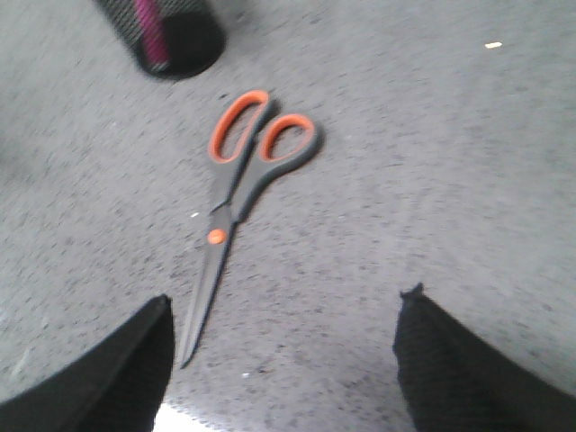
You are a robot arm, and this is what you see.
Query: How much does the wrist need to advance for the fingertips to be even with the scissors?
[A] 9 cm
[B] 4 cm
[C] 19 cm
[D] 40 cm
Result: [C] 19 cm
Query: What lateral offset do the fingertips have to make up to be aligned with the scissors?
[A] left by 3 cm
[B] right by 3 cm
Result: [A] left by 3 cm
